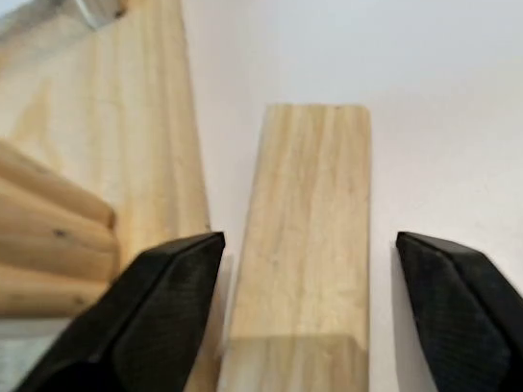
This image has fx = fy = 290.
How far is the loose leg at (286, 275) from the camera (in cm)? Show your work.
True span: about 4.1 cm
Edges: (237, 275), (368, 276)
Span in pixels = sqrt((368 - 237)^2 + (276 - 275)^2) = 131 px
Depth = focal length * true span / span in pixels = 290 * 4.1 / 131 = 9.1 cm
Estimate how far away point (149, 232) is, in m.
0.11
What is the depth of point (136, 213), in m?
0.12
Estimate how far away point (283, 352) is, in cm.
8.2
